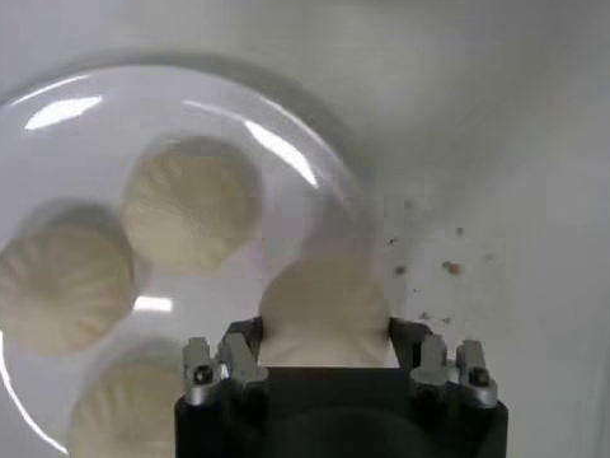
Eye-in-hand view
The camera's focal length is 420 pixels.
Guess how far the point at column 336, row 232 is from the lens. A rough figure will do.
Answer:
11 inches
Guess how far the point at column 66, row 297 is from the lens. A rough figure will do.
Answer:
9 inches
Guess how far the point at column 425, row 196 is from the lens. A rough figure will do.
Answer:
12 inches
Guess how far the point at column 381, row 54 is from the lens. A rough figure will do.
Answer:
12 inches
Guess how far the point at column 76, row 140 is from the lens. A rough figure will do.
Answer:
11 inches
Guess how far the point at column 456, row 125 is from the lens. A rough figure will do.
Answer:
12 inches
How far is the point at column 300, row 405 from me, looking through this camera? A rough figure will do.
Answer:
6 inches
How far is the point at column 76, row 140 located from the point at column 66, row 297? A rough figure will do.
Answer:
4 inches
